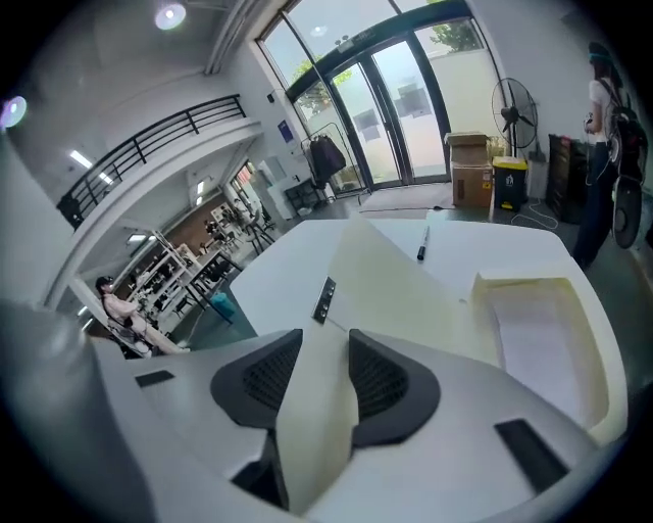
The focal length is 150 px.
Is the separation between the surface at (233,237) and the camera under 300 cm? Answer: nope
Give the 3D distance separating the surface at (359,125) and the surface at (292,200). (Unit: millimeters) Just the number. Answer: 2294
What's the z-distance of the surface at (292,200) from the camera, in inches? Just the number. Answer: 146.9
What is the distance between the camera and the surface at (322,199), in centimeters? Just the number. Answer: 353.9
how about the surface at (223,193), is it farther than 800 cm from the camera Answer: nope
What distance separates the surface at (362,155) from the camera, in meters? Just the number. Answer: 2.546
